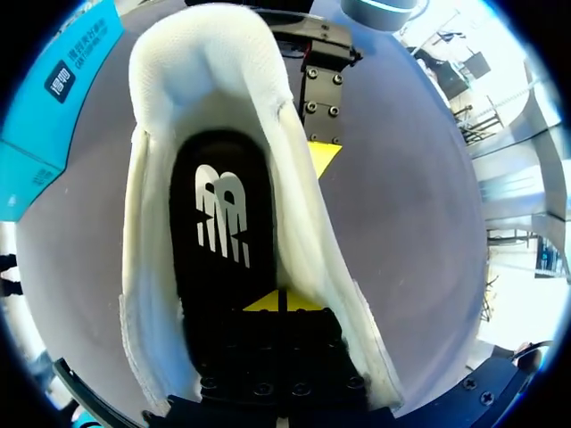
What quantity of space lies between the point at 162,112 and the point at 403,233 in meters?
0.21

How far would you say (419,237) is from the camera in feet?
0.55

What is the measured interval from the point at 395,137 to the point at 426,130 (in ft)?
0.28

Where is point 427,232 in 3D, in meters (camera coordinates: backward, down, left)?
(-0.171, 0.016, -0.166)

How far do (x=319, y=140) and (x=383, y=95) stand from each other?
0.19 metres

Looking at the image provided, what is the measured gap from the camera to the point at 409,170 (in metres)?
0.17

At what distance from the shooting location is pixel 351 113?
16.5 centimetres

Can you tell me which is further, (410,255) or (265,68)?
(410,255)

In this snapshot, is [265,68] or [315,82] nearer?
[265,68]

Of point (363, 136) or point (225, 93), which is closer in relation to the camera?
point (225, 93)

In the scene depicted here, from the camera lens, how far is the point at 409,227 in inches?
6.51

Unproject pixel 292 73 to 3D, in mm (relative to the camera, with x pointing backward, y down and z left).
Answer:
(-158, -154, -9)

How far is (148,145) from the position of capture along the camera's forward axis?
5.4 centimetres

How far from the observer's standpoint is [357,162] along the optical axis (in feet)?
0.52

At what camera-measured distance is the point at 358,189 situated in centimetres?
15.6

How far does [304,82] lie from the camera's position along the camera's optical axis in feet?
0.26

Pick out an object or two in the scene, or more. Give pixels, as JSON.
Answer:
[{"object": "black insole", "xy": [219, 232]}]

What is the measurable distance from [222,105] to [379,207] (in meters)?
0.15
